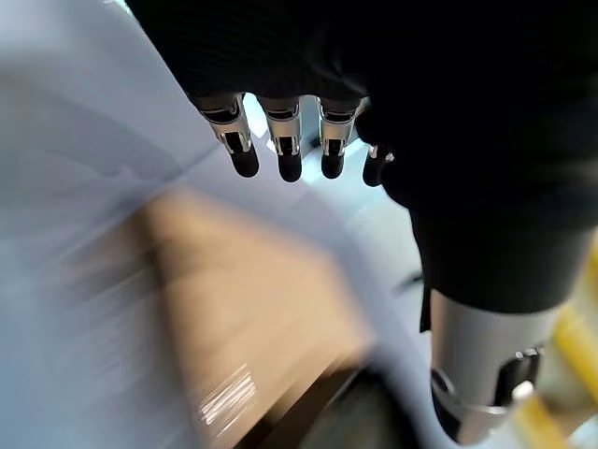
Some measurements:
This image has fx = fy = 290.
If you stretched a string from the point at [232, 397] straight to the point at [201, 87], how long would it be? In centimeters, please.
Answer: Approximately 13 cm
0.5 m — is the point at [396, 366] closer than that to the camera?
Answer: Yes
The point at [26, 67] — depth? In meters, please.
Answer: Approximately 0.12 m
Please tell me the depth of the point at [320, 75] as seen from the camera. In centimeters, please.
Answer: Approximately 7 cm
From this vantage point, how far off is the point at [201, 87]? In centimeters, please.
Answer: Approximately 8 cm
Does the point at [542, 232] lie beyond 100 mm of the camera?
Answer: No
